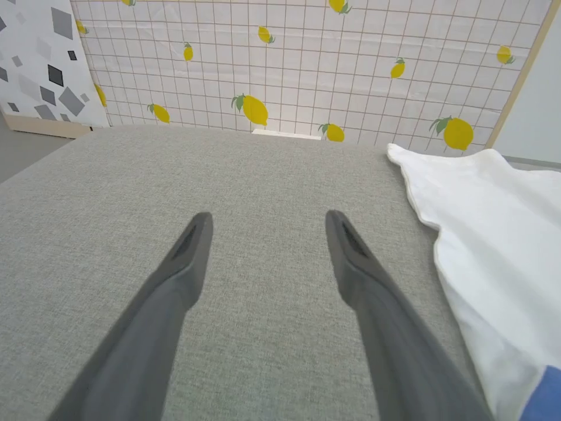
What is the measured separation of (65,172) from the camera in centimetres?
31.9

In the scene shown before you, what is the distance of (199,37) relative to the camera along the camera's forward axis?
2.619ft

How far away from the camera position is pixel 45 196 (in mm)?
280

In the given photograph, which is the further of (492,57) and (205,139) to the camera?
(492,57)

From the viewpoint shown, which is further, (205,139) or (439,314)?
(205,139)

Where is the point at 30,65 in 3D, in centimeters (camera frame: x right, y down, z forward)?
(-92.5, -53.7, 94.2)

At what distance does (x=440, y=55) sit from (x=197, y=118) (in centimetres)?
73.6

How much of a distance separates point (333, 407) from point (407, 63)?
832mm

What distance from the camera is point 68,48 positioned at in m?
0.875

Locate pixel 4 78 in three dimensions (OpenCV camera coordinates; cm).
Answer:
(-109.6, -52.4, 99.6)

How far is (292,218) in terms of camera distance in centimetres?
26.1

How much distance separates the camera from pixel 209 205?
0.271 metres

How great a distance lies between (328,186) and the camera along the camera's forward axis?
30.4cm

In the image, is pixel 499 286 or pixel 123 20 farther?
pixel 123 20

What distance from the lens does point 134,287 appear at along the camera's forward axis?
0.198 metres

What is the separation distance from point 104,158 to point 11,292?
0.670 ft

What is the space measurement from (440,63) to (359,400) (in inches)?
33.10

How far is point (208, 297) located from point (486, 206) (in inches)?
10.61

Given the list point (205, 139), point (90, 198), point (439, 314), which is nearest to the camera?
point (439, 314)

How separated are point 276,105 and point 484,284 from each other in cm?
79.5

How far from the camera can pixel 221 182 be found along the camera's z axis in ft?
0.997

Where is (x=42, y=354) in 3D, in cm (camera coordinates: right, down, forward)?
(-14.3, 8.7, 15.9)

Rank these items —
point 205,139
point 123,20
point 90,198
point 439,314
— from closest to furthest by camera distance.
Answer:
point 439,314 < point 90,198 < point 205,139 < point 123,20
